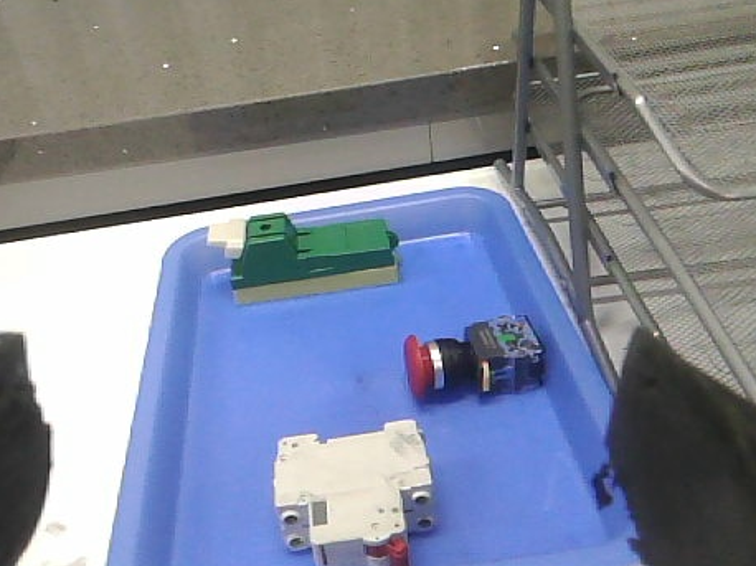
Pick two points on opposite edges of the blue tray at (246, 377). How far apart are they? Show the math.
True size ≈ 25.7 cm
Opposite edges: (131, 441), (597, 371)
Size in pixels = √((597 − 131)² + (441 − 371)²) = 471 px
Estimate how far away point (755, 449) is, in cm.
7.5
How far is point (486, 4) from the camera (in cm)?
76.8
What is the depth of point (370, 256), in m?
0.565
